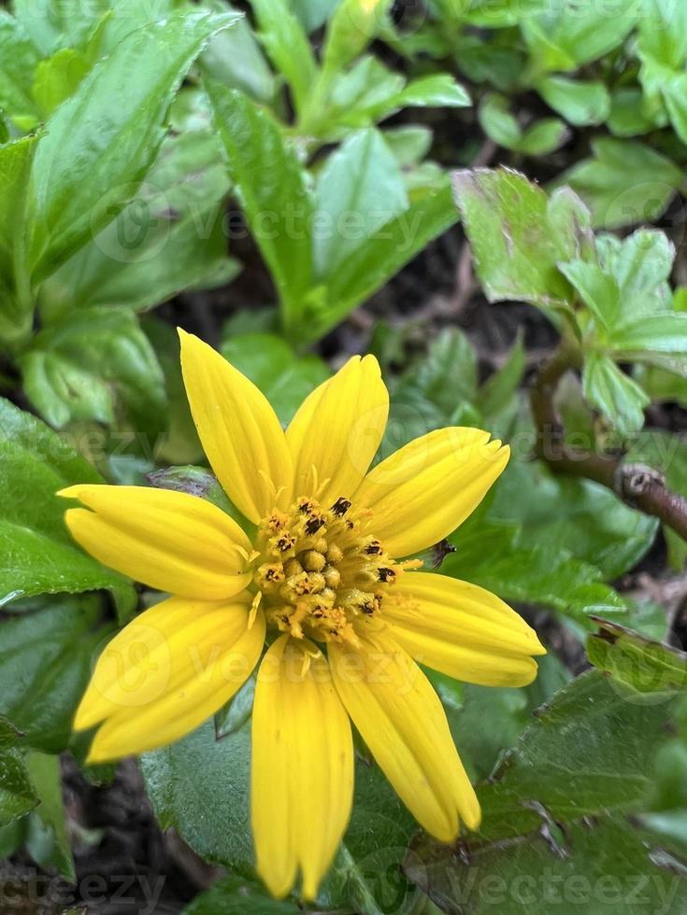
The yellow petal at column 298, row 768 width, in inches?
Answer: 0.2 in
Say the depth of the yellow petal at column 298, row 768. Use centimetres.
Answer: 6.7 cm
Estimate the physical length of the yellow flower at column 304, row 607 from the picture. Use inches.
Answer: 1.2 in
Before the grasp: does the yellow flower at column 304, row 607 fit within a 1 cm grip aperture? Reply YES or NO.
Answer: NO
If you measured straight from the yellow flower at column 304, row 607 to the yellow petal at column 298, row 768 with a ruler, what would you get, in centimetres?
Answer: 1.0 cm
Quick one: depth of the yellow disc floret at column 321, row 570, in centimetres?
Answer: 7.6 cm
